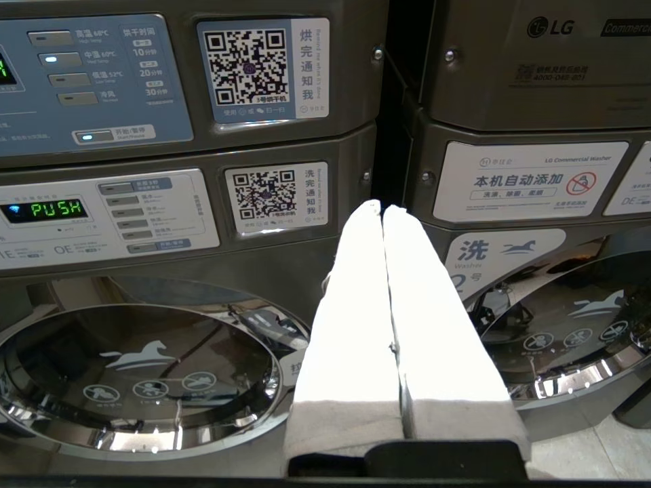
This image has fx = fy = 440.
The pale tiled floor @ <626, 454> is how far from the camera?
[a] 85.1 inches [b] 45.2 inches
[b]
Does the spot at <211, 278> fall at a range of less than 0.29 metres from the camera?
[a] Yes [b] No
[b]
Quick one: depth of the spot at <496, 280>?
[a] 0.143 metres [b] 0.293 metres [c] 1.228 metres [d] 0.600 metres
[d]
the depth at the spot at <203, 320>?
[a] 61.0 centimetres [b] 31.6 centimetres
[a]
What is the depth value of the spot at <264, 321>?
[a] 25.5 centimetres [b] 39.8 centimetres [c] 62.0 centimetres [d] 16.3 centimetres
[c]
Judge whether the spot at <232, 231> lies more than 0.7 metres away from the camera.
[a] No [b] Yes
[a]
